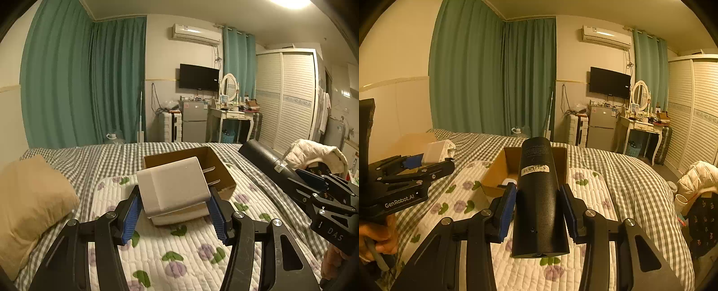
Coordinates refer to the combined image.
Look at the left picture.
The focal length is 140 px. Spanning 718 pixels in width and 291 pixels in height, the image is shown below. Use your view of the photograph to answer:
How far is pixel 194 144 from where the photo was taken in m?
0.725

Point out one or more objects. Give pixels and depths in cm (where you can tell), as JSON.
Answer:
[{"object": "flowered quilt", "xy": [180, 253], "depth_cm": 26.0}, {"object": "white plug-in charger", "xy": [172, 187], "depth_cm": 10.1}, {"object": "tan pillow", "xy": [29, 197]}, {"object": "cream jacket", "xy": [314, 154]}, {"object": "open cardboard box", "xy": [222, 170], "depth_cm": 37.8}]

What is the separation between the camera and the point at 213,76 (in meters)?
2.097

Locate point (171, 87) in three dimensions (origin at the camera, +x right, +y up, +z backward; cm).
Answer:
(-3.7, 109.6, -211.6)

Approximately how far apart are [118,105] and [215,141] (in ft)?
6.036

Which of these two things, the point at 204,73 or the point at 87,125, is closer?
the point at 87,125

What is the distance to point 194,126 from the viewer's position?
82.30 inches

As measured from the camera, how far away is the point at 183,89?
84.84 inches

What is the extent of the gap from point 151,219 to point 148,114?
6.914 ft

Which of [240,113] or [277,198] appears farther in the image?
[240,113]

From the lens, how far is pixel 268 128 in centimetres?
217.7

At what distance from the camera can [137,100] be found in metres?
2.151

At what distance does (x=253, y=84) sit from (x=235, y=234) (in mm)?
3140

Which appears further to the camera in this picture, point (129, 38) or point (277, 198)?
point (129, 38)

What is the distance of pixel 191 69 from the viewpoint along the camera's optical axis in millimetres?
1983

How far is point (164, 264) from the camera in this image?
0.228 metres

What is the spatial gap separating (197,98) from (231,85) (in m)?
0.869

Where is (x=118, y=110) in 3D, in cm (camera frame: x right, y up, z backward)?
(-94.8, 72.6, -213.3)
